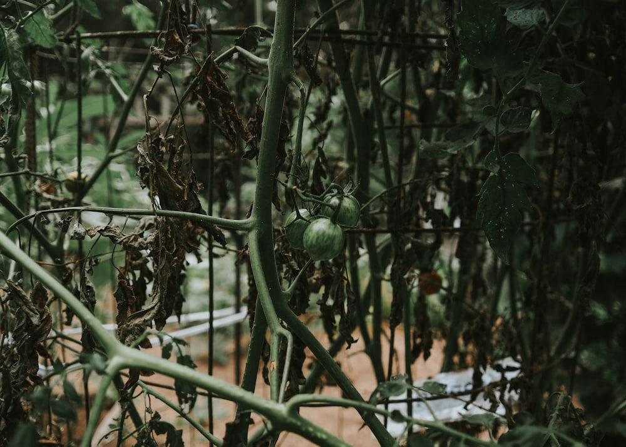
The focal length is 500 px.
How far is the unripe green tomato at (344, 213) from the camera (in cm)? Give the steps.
Opposite edges: (320, 211), (361, 211)
Physical span ~ 5.1 cm
Span in the image = 361 - 320 = 41 px
Depth = focal length * physical span / span in the image = 500 * 5.1 / 41 = 62.2 cm
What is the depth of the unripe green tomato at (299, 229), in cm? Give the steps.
Opposite edges: (304, 208), (294, 249)
Physical span ~ 5.5 cm
Span in the image = sqrt((304 - 294)**2 + (249 - 208)**2) = 42 px
Depth = focal length * physical span / span in the image = 500 * 5.5 / 42 = 65.5 cm
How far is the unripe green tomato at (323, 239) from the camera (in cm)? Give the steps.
Opposite edges: (323, 217), (323, 261)
Physical span ~ 5.2 cm
Span in the image = 261 - 217 = 44 px
Depth = focal length * physical span / span in the image = 500 * 5.2 / 44 = 59.1 cm
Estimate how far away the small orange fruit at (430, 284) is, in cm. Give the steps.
Opposite edges: (430, 271), (430, 294)
Physical span ~ 5.9 cm
Span in the image = 294 - 271 = 23 px
Depth = focal length * physical span / span in the image = 500 * 5.9 / 23 = 128.3 cm
